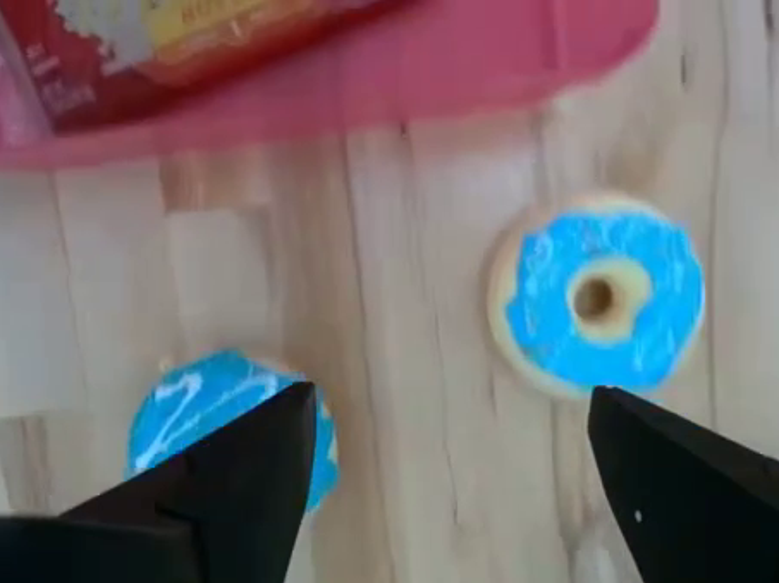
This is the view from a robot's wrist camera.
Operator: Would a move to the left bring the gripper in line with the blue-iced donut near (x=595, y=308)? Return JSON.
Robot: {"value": false}
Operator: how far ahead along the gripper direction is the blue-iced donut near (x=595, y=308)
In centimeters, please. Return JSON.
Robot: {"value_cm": 11.1}
